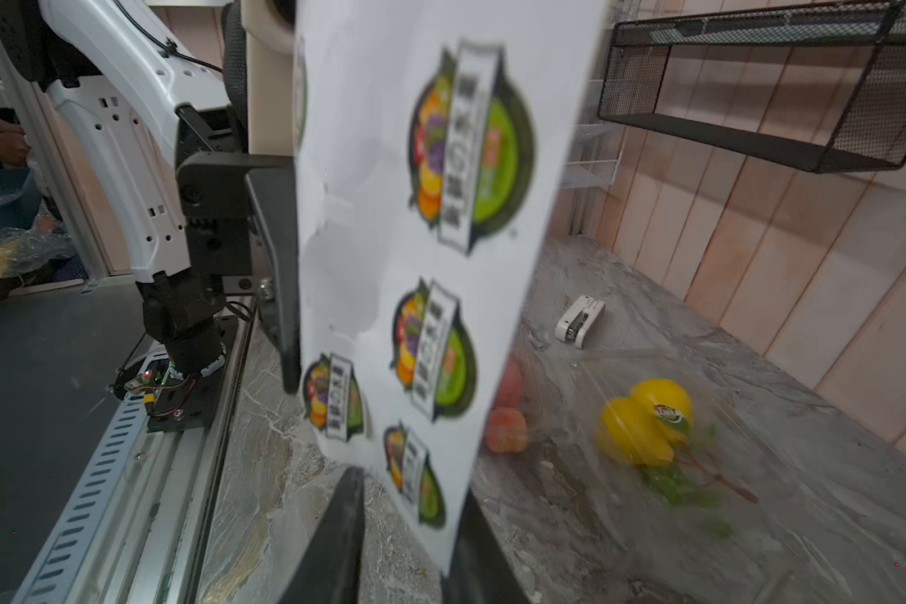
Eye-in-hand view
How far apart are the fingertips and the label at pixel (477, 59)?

0.090 m

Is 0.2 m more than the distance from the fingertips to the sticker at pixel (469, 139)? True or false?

true

